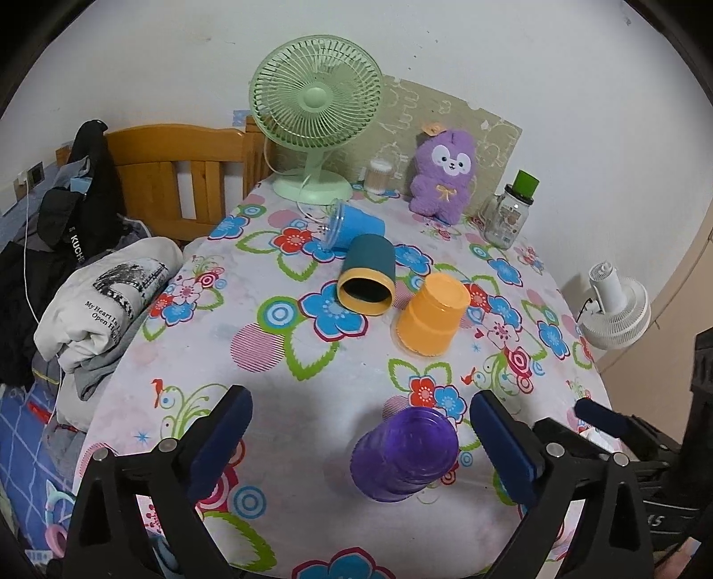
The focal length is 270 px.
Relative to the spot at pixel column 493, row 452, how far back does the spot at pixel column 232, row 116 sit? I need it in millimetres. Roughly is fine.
408 mm.
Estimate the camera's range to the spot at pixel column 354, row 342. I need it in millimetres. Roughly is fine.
The spot at pixel column 354, row 342 sits about 299 mm away.
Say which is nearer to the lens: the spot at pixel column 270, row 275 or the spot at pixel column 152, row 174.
The closer one is the spot at pixel column 270, row 275.
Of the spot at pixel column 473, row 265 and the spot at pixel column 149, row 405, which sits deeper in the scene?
Farther: the spot at pixel column 473, row 265
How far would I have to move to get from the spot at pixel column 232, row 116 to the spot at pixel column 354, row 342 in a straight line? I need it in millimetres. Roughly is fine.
They're about 622 mm apart.
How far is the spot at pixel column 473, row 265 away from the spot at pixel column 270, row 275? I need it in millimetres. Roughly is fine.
I'd say 356 mm.
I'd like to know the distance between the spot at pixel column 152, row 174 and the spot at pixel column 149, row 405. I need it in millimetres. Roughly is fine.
Estimated: 723 mm.
